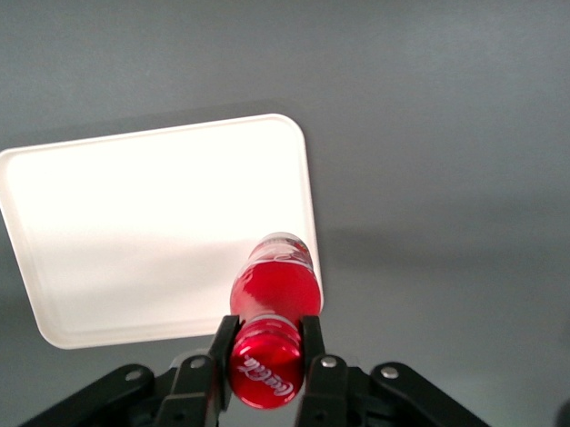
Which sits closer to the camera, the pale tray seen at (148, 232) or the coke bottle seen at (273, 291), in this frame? the coke bottle
